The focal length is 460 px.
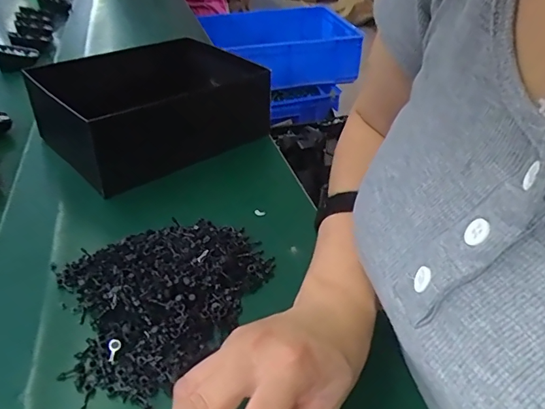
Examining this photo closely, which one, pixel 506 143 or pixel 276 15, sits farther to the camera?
pixel 276 15

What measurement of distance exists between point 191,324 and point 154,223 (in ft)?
0.629

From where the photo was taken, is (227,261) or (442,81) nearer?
(442,81)

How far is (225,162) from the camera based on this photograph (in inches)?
21.36

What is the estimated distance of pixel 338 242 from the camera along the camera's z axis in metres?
0.321

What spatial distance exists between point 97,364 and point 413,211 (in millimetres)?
225

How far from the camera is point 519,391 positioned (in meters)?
0.154

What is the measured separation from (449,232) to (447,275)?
0.020m

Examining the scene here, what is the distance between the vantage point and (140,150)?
478 millimetres

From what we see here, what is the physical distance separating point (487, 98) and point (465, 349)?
4.07 inches

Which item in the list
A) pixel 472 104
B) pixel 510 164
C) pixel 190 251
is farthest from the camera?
pixel 190 251

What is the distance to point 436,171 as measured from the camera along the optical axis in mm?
214

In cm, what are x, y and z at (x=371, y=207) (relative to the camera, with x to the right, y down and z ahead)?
(5.3, 0.2, 24.6)

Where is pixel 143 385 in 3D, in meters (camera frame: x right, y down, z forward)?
(-0.082, 0.114, 0.289)

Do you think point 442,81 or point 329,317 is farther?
point 329,317

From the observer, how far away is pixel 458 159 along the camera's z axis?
0.671 ft

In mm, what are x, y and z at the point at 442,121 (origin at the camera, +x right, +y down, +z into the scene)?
(81, -40, 218)

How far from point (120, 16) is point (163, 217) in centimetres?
101.6

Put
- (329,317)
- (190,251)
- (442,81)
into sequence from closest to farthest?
(442,81) < (329,317) < (190,251)

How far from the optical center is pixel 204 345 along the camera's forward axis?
1.036ft

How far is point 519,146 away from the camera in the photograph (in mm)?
176

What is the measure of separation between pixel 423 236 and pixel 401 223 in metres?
0.017

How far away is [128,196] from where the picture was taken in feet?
1.573
